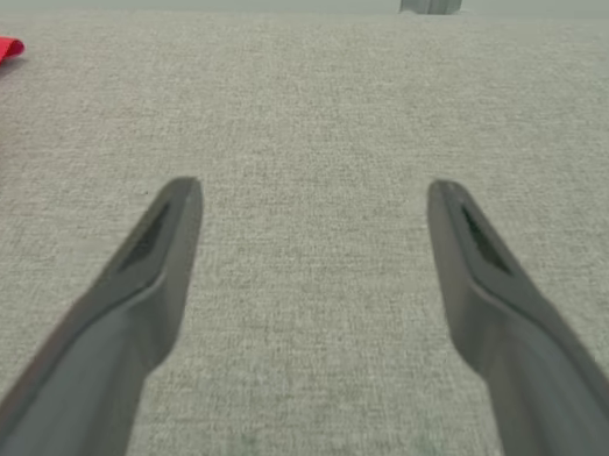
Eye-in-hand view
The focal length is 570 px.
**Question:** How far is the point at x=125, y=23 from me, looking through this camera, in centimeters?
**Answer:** It's roughly 34.1 cm from the lens.

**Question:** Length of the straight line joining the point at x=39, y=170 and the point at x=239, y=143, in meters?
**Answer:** Close to 0.083 m.

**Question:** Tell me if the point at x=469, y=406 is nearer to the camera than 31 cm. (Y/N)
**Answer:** Y.

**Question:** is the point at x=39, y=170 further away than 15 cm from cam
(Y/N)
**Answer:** Y.

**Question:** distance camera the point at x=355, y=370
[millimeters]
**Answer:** Maybe 171 mm.

